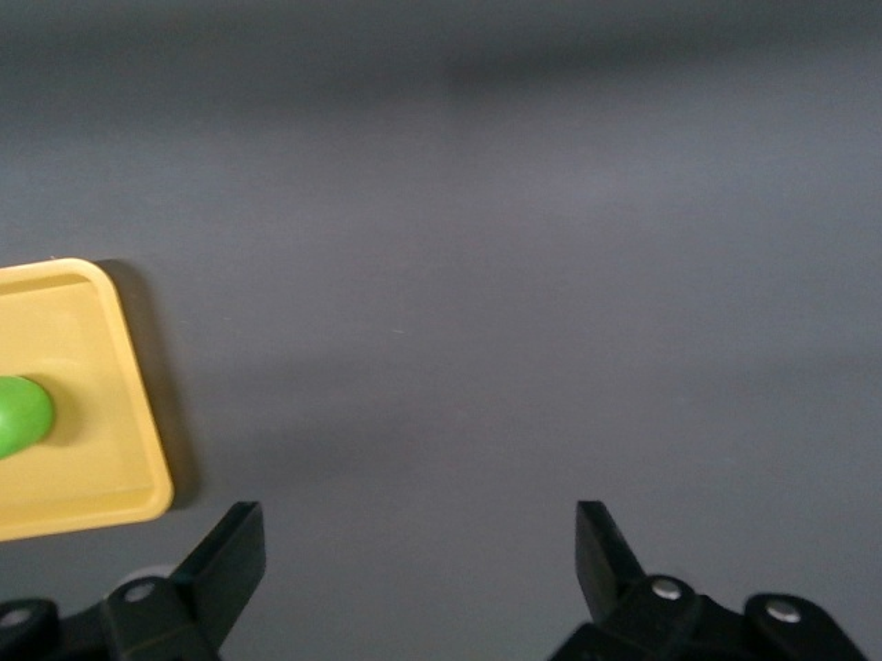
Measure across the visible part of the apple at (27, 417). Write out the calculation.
Physical span: about 6.5 cm
Opposite edges: (27, 379), (27, 446)
Span in the image = 446 - 379 = 67 px
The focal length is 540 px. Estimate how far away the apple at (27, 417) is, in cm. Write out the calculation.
Depth = focal length * physical span / span in the image = 540 * 6.5 / 67 = 52.4 cm
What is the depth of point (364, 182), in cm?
49.3
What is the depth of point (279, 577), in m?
0.582
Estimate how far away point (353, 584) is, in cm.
58.4
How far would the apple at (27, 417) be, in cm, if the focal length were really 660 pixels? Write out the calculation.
Depth = focal length * physical span / span in the image = 660 * 6.5 / 67 = 64.0 cm
